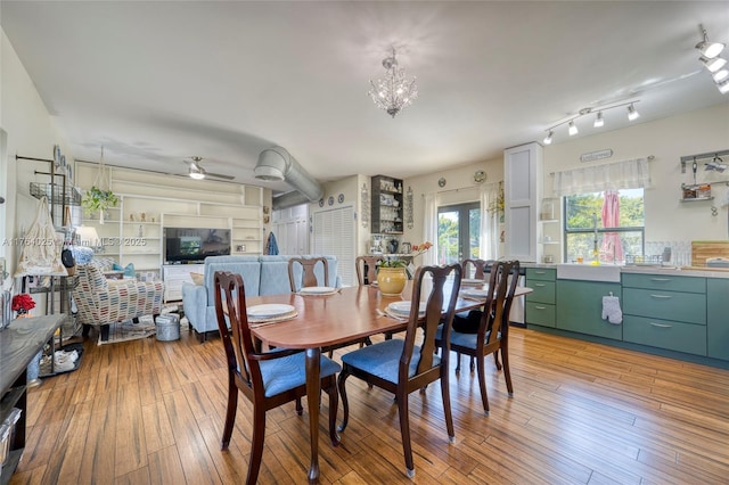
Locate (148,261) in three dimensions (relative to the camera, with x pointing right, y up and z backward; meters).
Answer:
(-4.46, -0.39, -6.03)

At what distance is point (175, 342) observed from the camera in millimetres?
3443

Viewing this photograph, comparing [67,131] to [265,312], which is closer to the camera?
[265,312]

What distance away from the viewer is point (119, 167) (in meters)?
5.77

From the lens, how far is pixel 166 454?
62.3 inches

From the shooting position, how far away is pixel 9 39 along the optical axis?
7.06 feet

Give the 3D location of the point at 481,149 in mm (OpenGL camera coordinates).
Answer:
(1806, 1436, -4512)

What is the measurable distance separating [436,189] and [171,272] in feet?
18.6

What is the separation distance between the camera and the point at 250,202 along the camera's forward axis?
7383 mm

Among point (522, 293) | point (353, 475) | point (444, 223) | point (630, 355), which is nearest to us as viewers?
point (353, 475)

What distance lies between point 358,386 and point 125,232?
5.95 metres

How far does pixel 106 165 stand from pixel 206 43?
506 centimetres

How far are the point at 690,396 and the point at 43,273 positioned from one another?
5.32m

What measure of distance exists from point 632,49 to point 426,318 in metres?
2.62

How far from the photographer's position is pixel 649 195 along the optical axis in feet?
11.5

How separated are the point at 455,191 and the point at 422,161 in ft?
3.10

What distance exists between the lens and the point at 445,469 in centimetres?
148

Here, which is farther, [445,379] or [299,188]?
[299,188]

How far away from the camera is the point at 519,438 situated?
5.65 ft

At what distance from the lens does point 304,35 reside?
2.10 meters

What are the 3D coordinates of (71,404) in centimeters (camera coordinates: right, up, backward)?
(-207, -115, -206)

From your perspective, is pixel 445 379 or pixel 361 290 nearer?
pixel 445 379

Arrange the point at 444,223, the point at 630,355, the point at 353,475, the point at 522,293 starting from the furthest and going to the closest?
1. the point at 444,223
2. the point at 630,355
3. the point at 522,293
4. the point at 353,475
